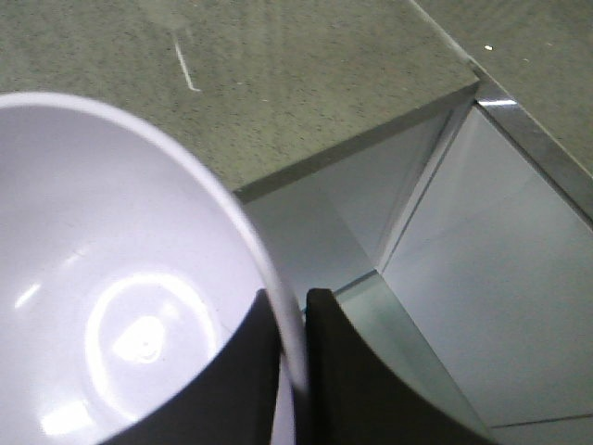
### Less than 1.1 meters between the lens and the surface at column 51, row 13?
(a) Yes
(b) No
a

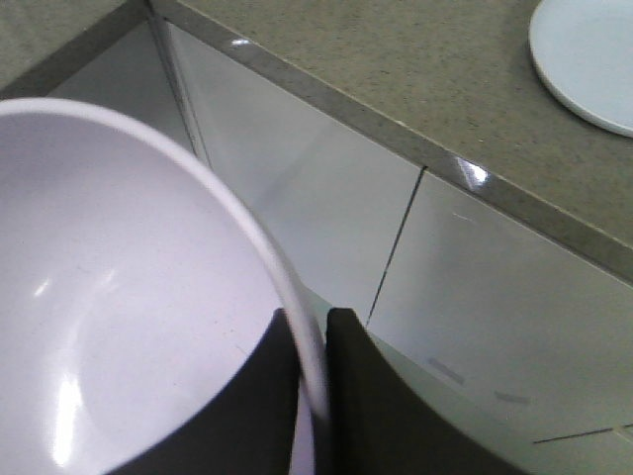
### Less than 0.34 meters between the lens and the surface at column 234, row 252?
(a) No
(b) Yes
b

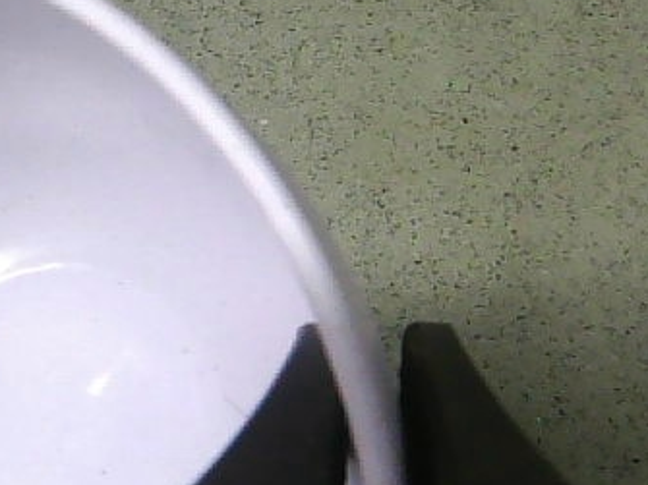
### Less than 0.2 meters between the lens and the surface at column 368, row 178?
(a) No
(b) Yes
a

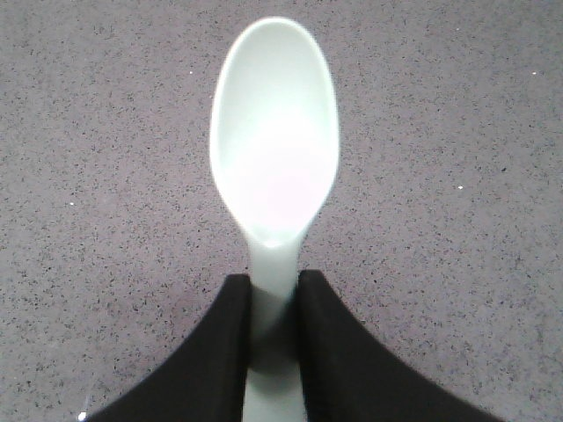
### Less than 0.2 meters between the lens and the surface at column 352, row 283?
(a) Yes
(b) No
b

